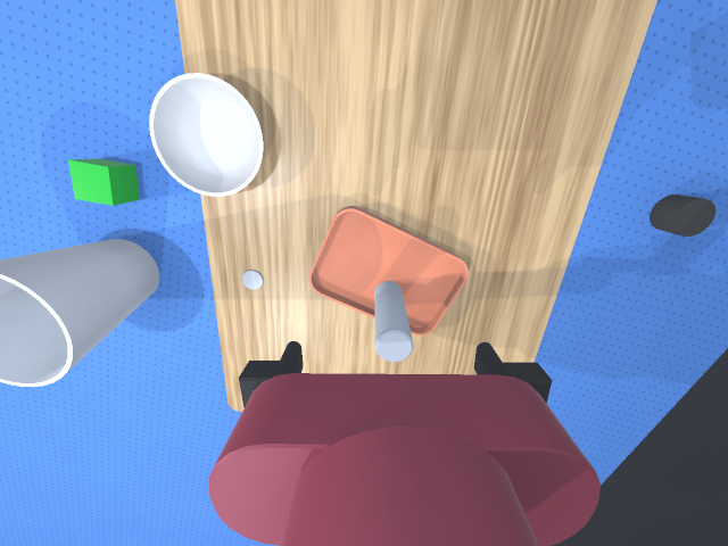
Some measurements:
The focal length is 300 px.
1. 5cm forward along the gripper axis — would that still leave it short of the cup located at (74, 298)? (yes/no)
No
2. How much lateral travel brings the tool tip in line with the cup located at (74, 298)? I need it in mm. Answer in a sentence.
I need to move sideways to line up with the cup located at (74, 298), and the move is 203mm to the left.
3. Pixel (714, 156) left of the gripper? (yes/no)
No
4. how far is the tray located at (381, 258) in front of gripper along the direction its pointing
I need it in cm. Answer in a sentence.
The gripper's remaining advance to be level with the tray located at (381, 258) is 10.7cm.
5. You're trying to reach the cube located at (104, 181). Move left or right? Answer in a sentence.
Aligning the TCP with the cube located at (104, 181) requires a shift to the left.
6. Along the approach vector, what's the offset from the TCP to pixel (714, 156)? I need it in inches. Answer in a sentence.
The along-axis distance from the fingertips to pixel (714, 156) works out to 4.2in.
